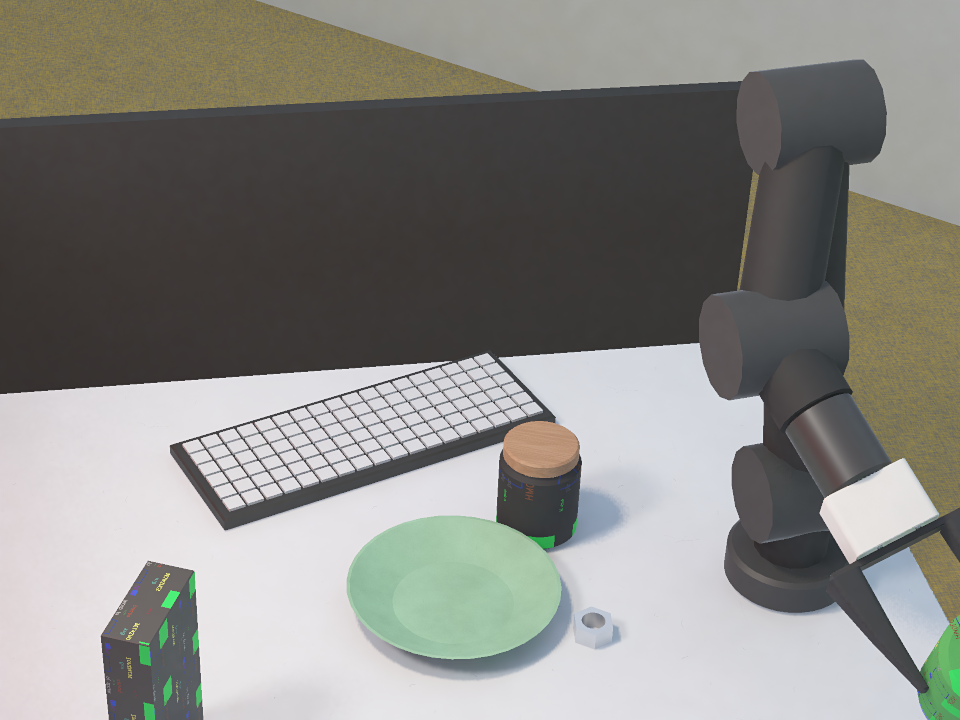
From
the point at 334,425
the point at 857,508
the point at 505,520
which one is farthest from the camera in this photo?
the point at 334,425

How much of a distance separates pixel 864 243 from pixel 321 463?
2.324 metres

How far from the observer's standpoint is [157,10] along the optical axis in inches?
187.76

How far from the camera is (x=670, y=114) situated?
7.302 feet

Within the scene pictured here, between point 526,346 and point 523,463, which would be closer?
point 523,463

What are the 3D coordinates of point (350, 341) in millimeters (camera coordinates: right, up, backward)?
(-150, 21, -2325)

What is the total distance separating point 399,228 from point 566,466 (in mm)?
541

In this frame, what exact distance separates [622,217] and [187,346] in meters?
0.519

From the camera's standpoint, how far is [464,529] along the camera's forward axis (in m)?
1.836

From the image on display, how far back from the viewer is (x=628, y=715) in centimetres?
167.6

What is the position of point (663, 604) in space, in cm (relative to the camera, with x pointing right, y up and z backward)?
(16.4, -21.9, -179.1)

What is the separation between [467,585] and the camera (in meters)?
1.796

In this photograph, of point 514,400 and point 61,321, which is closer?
point 514,400

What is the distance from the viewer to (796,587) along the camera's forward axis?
1767mm

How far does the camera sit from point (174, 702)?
5.075 feet

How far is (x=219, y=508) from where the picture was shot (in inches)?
73.04

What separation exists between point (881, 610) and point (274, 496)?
60.8 centimetres
